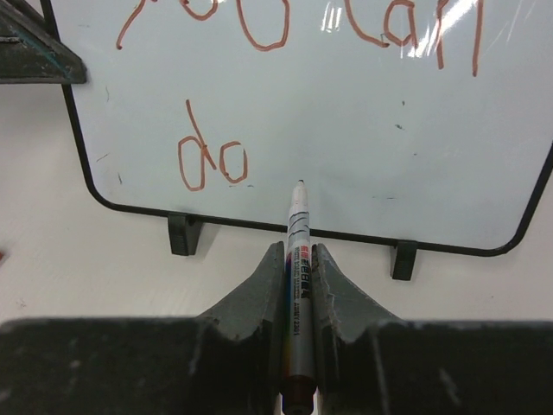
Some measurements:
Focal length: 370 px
Q: What's the additional depth of the spot at pixel <94, 307> compared with the spot at pixel <273, 47>?
A) 0.128 m
B) 0.063 m
C) 0.259 m
D) 0.526 m
A: B)
Q: How far off is the spot at pixel <469, 100> from whoever took this picture?
A) 0.045 m
B) 0.096 m
C) 0.202 m
A: C)
Q: Let me know the depth of the spot at pixel <541, 29>.
A) 0.107 m
B) 0.180 m
C) 0.063 m
A: B)
